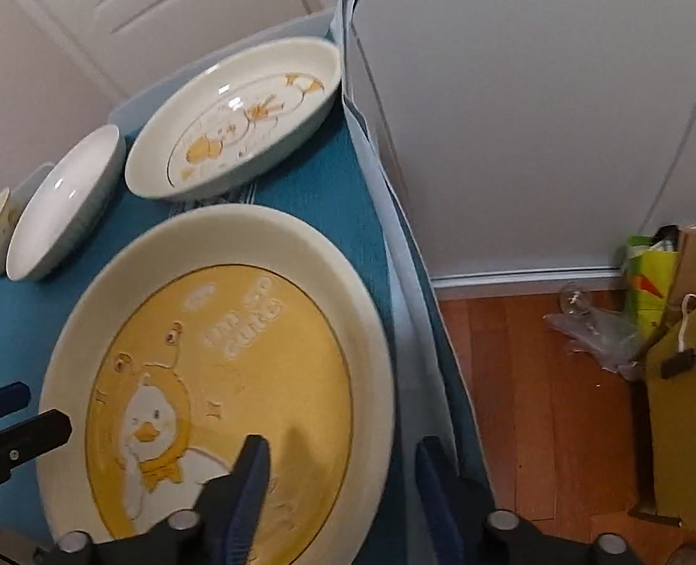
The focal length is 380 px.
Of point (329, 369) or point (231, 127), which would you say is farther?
point (231, 127)

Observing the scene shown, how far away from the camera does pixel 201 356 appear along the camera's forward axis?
6.90 inches

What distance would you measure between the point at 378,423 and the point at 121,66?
1439 mm

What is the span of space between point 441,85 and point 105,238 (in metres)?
0.45

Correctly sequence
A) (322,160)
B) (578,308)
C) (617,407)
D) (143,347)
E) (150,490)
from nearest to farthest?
(150,490), (143,347), (322,160), (617,407), (578,308)

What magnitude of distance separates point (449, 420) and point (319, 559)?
68 millimetres

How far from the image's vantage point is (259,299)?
7.05 inches

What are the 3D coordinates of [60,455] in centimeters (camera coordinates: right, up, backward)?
(-16.2, -8.9, -15.4)

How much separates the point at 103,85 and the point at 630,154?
1557mm

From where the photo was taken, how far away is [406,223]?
0.13 meters

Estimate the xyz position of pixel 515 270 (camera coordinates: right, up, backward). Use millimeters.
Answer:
(394, 38, -849)

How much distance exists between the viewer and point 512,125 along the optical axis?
511mm

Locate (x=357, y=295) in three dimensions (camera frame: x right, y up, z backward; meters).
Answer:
(0.003, -0.005, -0.135)

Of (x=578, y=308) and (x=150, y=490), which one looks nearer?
(x=150, y=490)

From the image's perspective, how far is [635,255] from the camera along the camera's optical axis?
608 millimetres

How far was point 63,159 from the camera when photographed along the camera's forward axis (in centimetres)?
33.5

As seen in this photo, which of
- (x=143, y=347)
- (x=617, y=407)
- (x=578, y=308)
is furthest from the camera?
(x=578, y=308)

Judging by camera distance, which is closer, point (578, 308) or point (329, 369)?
point (329, 369)

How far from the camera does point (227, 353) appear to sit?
171 millimetres

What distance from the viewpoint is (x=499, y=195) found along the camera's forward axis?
2.144 ft

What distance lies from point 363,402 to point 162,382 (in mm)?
112

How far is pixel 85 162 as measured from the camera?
13.15 inches

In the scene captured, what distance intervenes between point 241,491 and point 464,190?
0.66 metres
